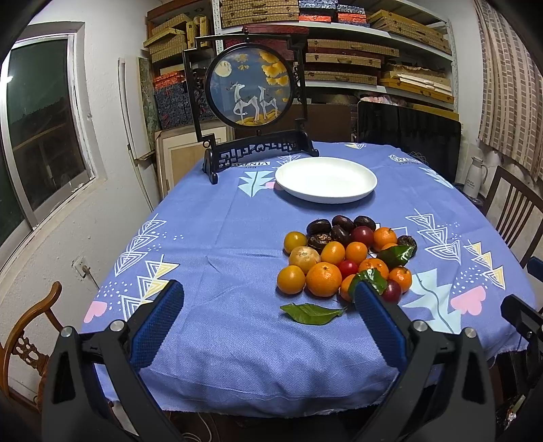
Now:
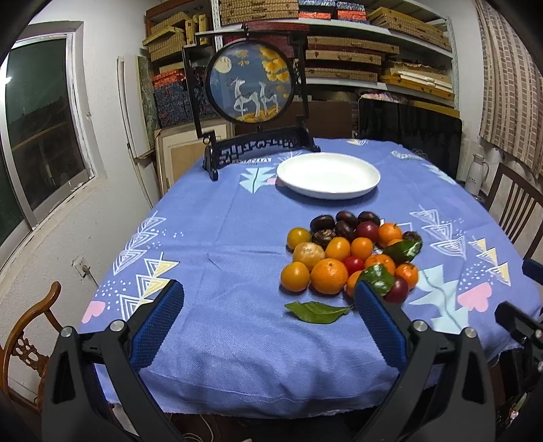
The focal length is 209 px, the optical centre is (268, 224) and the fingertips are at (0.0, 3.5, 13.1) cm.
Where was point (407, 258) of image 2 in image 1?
[401, 262]
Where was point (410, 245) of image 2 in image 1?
[404, 250]
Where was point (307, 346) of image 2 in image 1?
[302, 346]
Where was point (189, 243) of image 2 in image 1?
[189, 246]
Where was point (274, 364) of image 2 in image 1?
[269, 363]
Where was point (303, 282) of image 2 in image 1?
[299, 285]
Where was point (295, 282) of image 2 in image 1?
[290, 285]
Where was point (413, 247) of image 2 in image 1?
[407, 252]
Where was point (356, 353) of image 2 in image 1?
[348, 354]
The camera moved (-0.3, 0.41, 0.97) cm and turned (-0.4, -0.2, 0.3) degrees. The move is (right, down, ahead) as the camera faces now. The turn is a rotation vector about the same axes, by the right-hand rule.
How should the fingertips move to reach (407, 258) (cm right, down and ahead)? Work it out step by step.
In image 1: (401, 262)
Lens distortion: too large to triangulate
Estimated depth ~ 23.0 cm
Right of the camera ~ 18.4 cm
Down from the camera ~ 4.6 cm
From the fingertips = (right, down, depth) - fingertips = (18.4, 4.6, 23.0) - (0.0, 3.5, 13.1) = (18.4, 1.1, 9.9) cm
Between the fingers? no
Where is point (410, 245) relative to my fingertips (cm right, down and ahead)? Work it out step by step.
In image 1: (404, 250)
Lens distortion: too large to triangulate
Estimated depth ~ 22.9 cm
Right of the camera ~ 18.8 cm
Down from the camera ~ 2.9 cm
From the fingertips = (right, down, depth) - fingertips = (18.8, 2.9, 22.9) - (0.0, 3.5, 13.1) = (18.8, -0.6, 9.8) cm
Between the fingers? no
